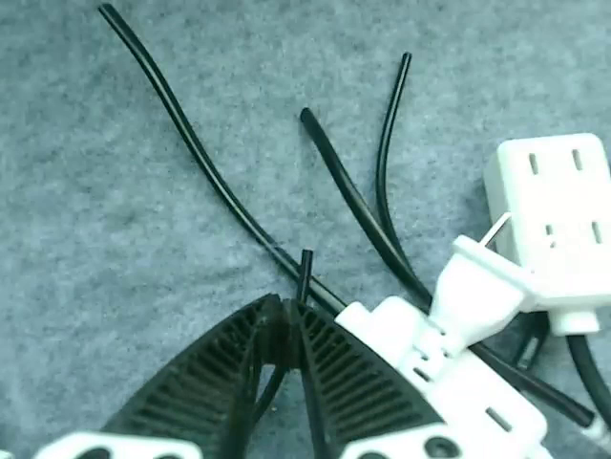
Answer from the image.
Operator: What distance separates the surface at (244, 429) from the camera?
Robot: The distance between the lens and the surface at (244, 429) is 89 millimetres.
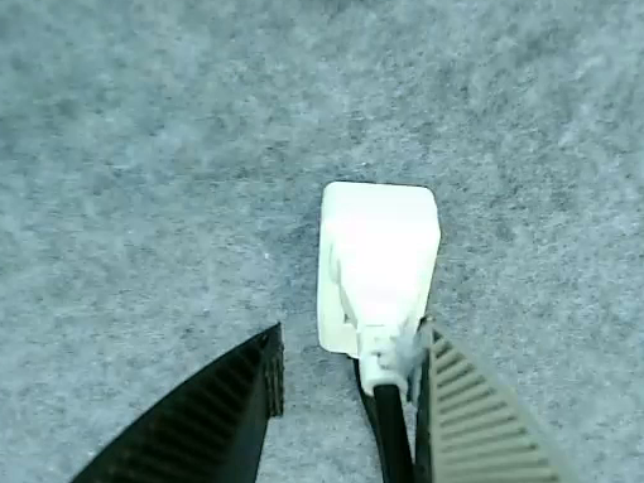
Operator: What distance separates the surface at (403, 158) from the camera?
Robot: The distance between the lens and the surface at (403, 158) is 151 millimetres.
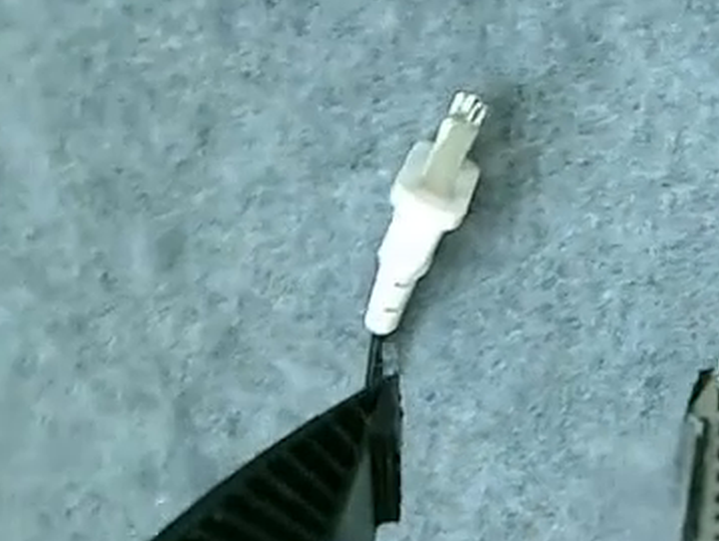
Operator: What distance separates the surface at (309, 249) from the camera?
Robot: The distance between the lens and the surface at (309, 249) is 195 millimetres.
